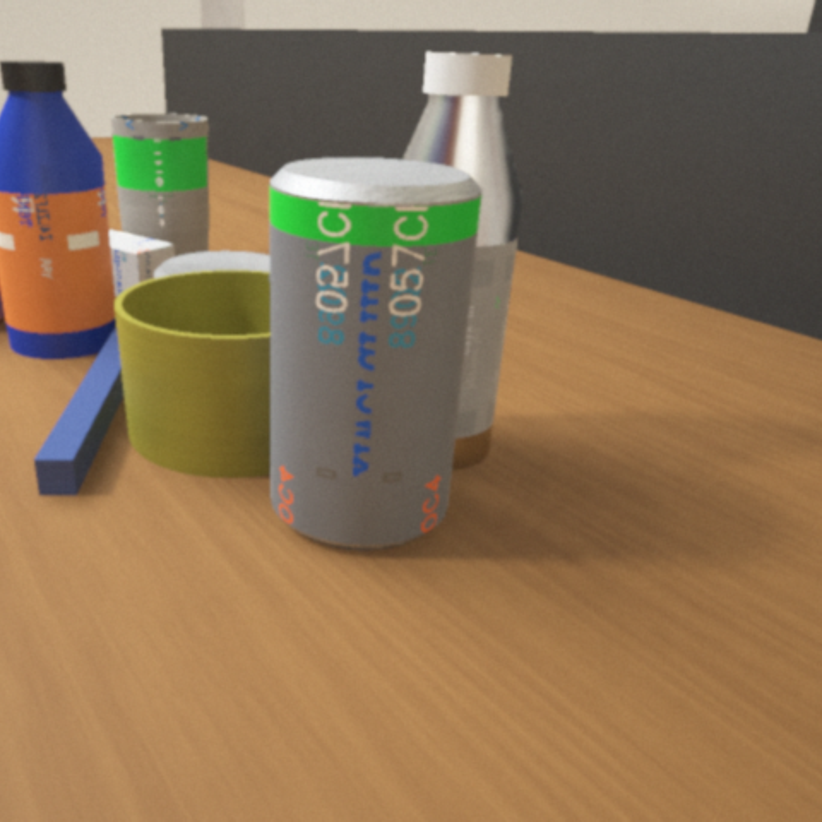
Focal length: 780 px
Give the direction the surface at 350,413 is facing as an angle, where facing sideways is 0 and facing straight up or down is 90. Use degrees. 0°
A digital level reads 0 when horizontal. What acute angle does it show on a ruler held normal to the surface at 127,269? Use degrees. 0°
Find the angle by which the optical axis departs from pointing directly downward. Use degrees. 65°
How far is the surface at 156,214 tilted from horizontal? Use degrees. 88°
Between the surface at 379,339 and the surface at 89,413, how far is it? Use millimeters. 149 millimetres
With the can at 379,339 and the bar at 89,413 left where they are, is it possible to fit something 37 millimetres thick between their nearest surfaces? Yes
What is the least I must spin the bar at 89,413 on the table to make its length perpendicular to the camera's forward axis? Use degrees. 82°
